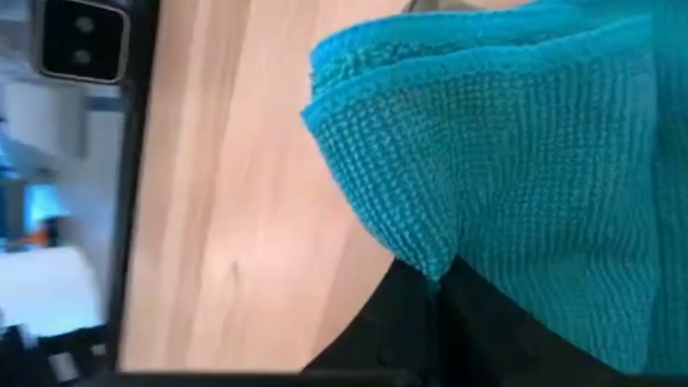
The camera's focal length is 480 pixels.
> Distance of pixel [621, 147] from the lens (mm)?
95 mm
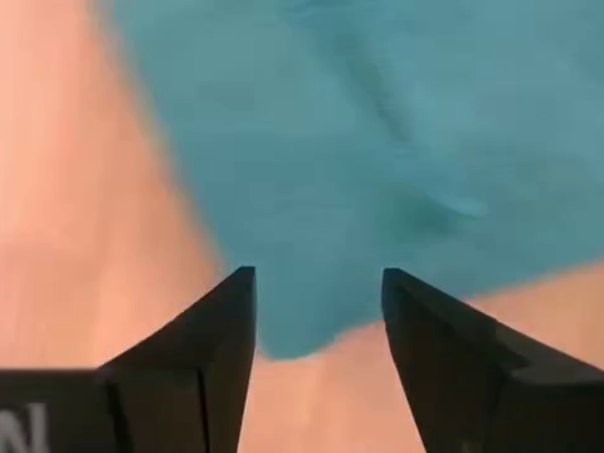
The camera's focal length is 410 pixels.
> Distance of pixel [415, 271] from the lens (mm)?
157 mm
